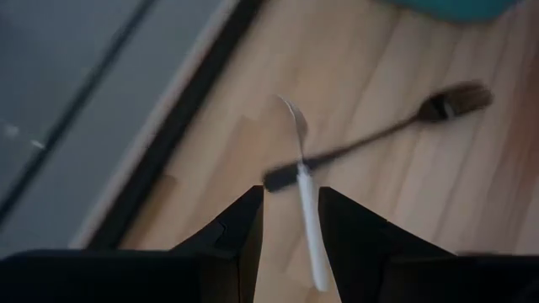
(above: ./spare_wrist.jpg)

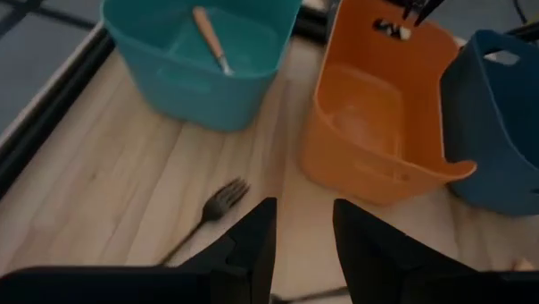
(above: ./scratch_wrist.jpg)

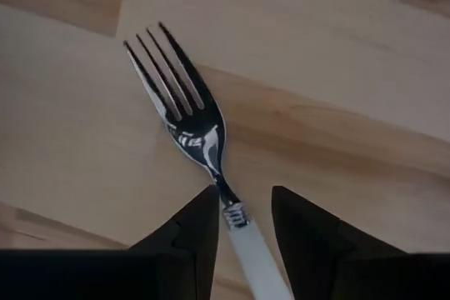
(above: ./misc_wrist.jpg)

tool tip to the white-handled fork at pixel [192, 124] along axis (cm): 1.2
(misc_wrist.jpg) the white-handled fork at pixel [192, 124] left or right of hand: left
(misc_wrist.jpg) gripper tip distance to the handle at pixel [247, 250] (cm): 3.0
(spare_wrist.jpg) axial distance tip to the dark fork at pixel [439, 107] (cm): 12.0
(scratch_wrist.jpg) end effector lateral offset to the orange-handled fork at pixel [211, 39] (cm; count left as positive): 12.5
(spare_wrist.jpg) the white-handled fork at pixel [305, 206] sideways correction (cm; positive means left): -1.6
